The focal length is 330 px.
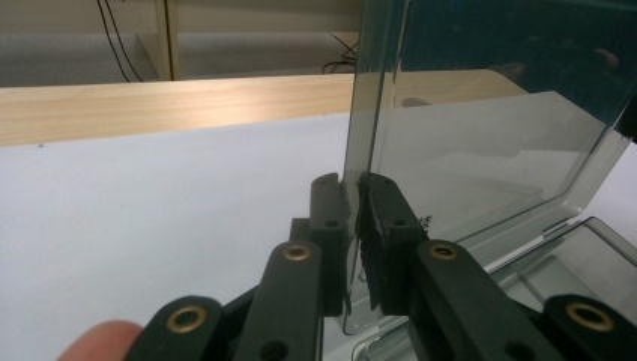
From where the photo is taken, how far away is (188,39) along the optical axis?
170.8cm

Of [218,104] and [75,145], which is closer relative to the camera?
[75,145]

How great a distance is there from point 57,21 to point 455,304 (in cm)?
136.0

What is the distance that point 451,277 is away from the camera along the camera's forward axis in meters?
0.062

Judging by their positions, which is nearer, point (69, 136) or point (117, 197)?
point (117, 197)

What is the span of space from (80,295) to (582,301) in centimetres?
18.1

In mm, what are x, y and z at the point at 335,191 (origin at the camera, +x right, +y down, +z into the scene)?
(5, 3, 97)

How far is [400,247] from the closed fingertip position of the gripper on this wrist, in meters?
0.041

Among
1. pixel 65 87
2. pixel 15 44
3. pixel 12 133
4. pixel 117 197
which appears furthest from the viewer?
pixel 15 44

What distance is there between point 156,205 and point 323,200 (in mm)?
135

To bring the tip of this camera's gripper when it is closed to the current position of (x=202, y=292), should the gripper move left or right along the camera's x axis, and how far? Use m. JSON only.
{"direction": "left", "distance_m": 0.067}

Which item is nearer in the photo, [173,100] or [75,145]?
[75,145]

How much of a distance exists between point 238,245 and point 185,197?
4.6 centimetres

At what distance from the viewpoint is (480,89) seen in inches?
5.34

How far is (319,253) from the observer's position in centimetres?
7.1

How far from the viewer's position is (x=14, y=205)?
6.62 inches

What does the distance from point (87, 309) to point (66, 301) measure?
0.010 meters

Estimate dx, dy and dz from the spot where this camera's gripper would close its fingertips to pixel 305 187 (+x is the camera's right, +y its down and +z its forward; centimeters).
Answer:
(-1.9, -0.3, 11.3)

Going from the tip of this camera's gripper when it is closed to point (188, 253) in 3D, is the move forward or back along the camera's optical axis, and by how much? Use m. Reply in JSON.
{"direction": "forward", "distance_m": 0.059}

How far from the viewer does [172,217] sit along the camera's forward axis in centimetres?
18.5

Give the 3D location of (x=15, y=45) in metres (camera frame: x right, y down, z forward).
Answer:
(-1.038, -0.462, 1.112)

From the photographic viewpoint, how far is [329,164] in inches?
9.76

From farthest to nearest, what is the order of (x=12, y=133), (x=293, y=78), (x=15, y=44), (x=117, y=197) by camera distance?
(x=15, y=44) → (x=293, y=78) → (x=12, y=133) → (x=117, y=197)

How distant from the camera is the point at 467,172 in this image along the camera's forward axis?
0.558ft

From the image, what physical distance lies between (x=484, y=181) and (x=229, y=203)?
150mm

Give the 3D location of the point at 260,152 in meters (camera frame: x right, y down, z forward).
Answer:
(-0.043, -0.021, 0.239)

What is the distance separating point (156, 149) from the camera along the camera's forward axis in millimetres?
217
